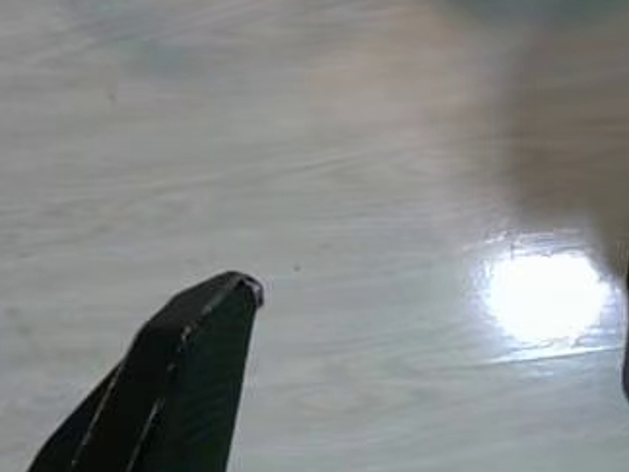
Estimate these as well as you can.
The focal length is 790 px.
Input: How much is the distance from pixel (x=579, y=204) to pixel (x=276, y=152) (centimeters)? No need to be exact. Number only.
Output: 26
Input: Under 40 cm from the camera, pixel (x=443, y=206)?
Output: no
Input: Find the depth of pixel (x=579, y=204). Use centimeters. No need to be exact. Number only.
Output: 62
